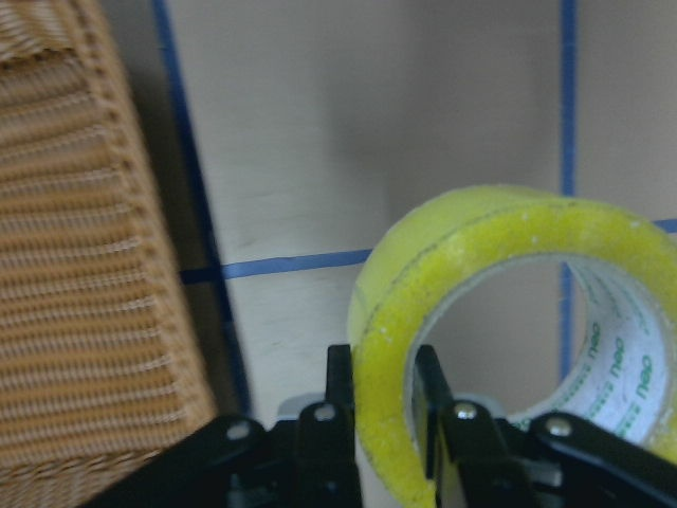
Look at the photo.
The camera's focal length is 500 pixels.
Compared with the surface at [564, 250], is the surface at [109, 93] farther from the camera?
Yes.
Which object, the surface at [144, 477] or the surface at [288, 417], has more distance to the camera?
surface at [288, 417]
At what distance from the camera does the surface at [23, 92] appear? [inches] A rough figure will do. Digits only.
11
What distance separates the surface at [109, 93] from the surface at [288, 417]? [inches] A rough figure will do. Digits only.
8
Looking at this photo, what's the depth of the surface at [300, 372]? [inches] A rough figure will do. Digits only.
14
What's the depth of the surface at [252, 309] in this frame? [inches] A rough figure will do. Digits only.
14
